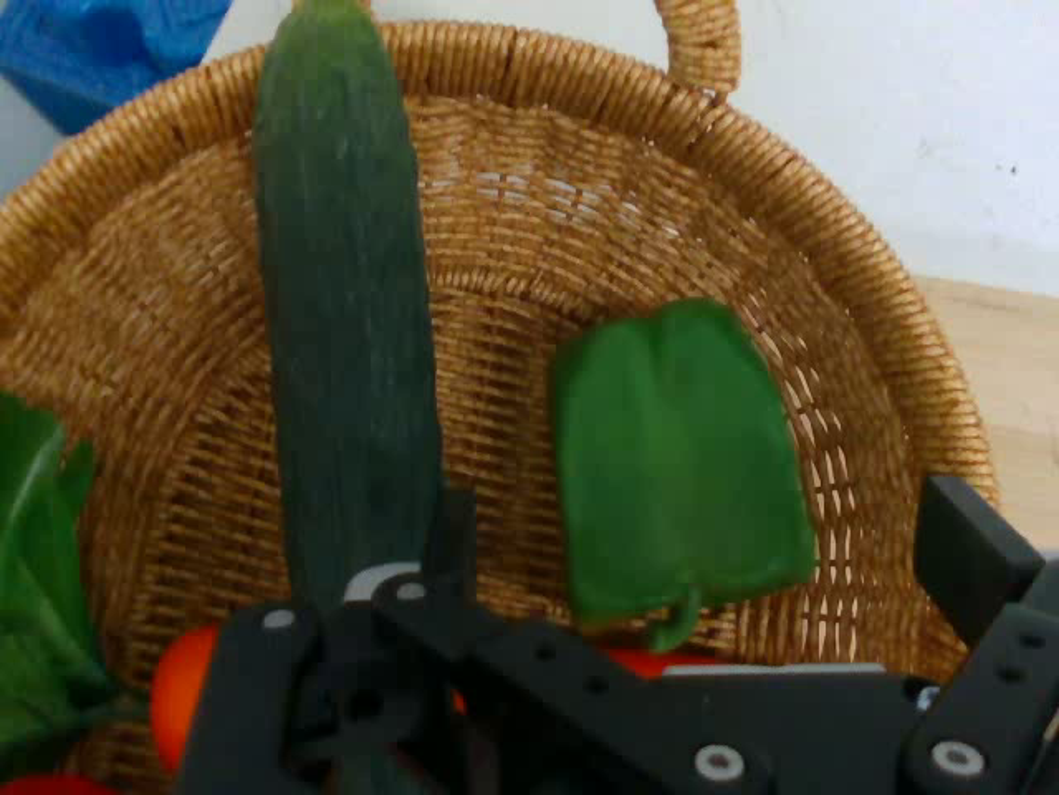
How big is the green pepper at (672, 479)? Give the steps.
Physical span ≈ 7.3 cm
Endpoints: (637, 319), (701, 609)
Apparent span = √((701 - 637)² + (609 - 319)²) = 297 px
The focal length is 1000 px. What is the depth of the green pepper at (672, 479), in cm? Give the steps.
Distance from the camera = focal length · physical span / apparent span = 1000 · 7.3 / 297 = 24.6 cm
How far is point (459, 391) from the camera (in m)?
0.305
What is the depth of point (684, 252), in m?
0.294
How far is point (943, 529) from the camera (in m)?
0.177
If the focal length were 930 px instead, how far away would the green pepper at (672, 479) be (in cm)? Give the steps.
Distance from the camera = focal length · physical span / apparent span = 930 · 7.3 / 297 = 22.9 cm
